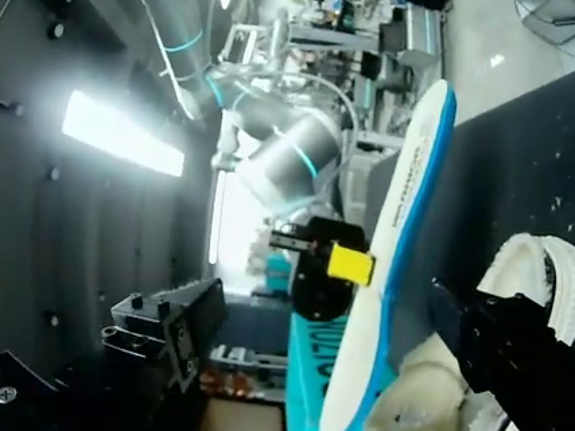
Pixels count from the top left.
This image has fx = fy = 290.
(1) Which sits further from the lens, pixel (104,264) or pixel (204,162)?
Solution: pixel (204,162)
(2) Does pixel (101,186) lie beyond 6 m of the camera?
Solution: no
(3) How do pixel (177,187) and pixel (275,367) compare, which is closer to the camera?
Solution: pixel (275,367)
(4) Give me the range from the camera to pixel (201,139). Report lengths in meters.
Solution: 5.39
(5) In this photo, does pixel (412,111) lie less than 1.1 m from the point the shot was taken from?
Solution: no
